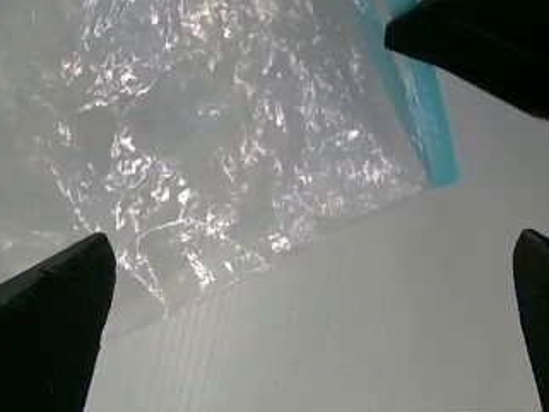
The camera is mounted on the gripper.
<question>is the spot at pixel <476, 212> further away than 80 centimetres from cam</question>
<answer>No</answer>
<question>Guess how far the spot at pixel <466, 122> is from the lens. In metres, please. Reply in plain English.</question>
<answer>The camera is separated from the spot at pixel <466, 122> by 0.422 metres.</answer>
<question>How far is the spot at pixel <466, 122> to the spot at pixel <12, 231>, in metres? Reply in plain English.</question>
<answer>In the real scene, the spot at pixel <466, 122> and the spot at pixel <12, 231> are separated by 0.273 metres, point to point.</answer>
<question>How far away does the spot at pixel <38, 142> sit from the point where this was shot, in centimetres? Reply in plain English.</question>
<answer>From the lens, the spot at pixel <38, 142> is about 31.3 centimetres away.</answer>
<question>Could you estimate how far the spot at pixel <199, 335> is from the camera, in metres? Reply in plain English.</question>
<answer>The spot at pixel <199, 335> appears at a camera distance of 0.363 metres.</answer>
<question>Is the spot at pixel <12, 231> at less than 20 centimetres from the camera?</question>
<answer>No</answer>
